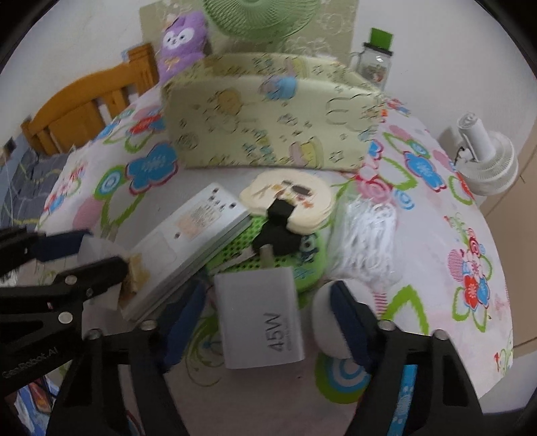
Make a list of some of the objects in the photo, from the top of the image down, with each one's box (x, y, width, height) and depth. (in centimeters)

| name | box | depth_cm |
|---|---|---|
| cream cartoon coaster | [240, 169, 94, 66] | 16.3 |
| white rectangular box | [122, 183, 128, 138] | 13.3 |
| black plastic clip | [252, 199, 50, 57] | 15.1 |
| white 45W charger box | [215, 268, 90, 101] | 10.6 |

